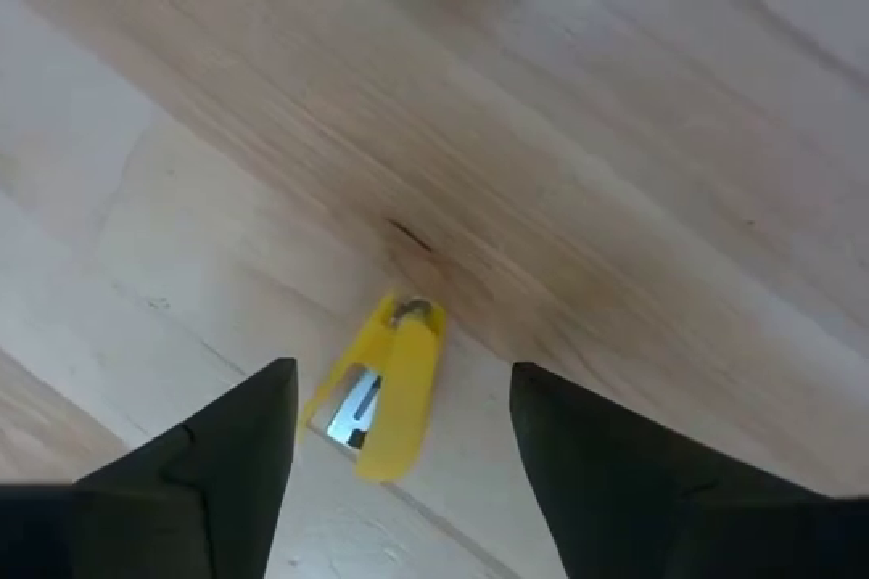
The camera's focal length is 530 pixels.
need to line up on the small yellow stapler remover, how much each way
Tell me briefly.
Just 0.6 cm left and 1.0 cm down.
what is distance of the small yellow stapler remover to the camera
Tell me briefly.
About 11.3 cm.
